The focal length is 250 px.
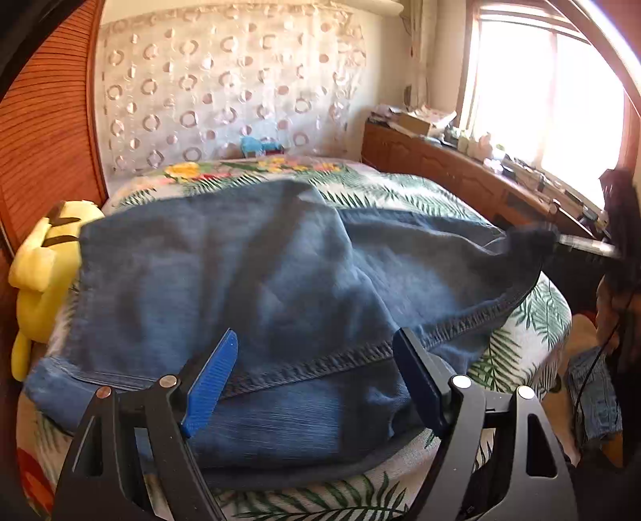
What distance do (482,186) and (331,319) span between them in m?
1.346

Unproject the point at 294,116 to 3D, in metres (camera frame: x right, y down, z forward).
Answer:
(-0.146, -1.184, 1.655)

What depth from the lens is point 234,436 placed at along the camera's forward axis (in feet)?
0.323

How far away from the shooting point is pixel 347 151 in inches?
77.84

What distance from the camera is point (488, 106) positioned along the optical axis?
114.8 centimetres

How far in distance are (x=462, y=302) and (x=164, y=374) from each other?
9.24 inches

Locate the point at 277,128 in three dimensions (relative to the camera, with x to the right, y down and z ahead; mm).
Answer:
(-272, -1091, 1684)

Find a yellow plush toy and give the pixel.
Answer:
(44, 265)

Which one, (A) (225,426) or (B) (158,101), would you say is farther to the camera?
(B) (158,101)

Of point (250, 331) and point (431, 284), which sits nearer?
point (250, 331)

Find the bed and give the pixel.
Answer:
(533, 321)

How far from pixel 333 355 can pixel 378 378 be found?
0.030 metres

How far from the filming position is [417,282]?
0.211m

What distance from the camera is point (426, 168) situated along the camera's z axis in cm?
139.9

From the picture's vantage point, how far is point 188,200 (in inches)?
8.43

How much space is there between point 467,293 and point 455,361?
8.5 centimetres

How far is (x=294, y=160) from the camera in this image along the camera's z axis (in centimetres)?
129.7

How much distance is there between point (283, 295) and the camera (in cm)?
16.0

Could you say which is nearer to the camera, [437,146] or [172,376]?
[172,376]
